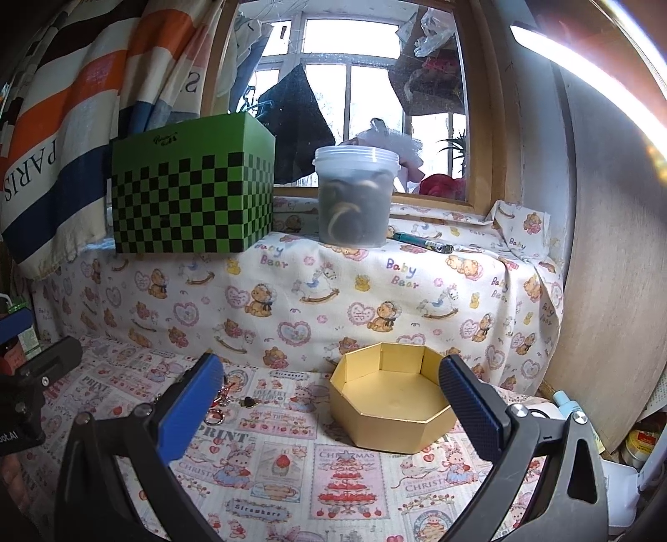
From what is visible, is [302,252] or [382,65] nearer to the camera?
[302,252]

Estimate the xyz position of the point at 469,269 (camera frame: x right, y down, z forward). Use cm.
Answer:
(14.7, -1.3, 24.4)

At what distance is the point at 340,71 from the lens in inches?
50.19

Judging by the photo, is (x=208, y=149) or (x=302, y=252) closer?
(x=208, y=149)

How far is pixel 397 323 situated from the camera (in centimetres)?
27.0

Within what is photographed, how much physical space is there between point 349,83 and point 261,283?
5.452ft

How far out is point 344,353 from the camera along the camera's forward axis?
0.917 ft

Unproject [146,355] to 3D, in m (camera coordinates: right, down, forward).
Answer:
(-0.240, 0.097, 0.258)

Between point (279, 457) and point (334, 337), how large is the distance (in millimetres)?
141

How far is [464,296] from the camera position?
250 mm

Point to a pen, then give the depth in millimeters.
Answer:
(421, 242), 279 millimeters

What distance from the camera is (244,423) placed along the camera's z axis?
19.6 cm

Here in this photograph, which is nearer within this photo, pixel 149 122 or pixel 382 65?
pixel 149 122

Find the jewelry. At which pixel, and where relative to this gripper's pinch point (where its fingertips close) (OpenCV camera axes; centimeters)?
[225, 400], offset (-10.8, 8.4, 9.3)

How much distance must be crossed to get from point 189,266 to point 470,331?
0.327 metres

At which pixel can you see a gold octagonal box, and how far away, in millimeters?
[392, 409], 219 millimeters

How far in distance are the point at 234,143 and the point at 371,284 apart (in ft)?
0.614

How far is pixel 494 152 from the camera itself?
1.116 feet

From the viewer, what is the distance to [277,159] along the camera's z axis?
0.588 m

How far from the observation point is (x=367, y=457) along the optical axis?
0.168 meters

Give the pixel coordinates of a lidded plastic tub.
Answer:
[357, 196]
